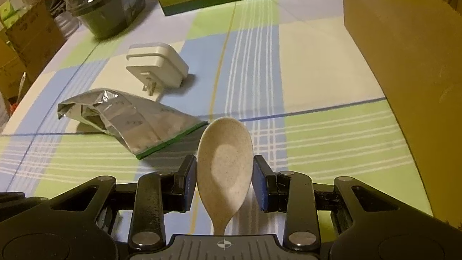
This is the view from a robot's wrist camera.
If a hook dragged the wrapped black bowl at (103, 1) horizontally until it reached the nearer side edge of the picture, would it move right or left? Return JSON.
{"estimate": "left"}
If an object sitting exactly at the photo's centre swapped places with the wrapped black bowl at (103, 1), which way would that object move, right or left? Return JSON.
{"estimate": "left"}
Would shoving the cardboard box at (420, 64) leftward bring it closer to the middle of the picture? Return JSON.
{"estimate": "yes"}
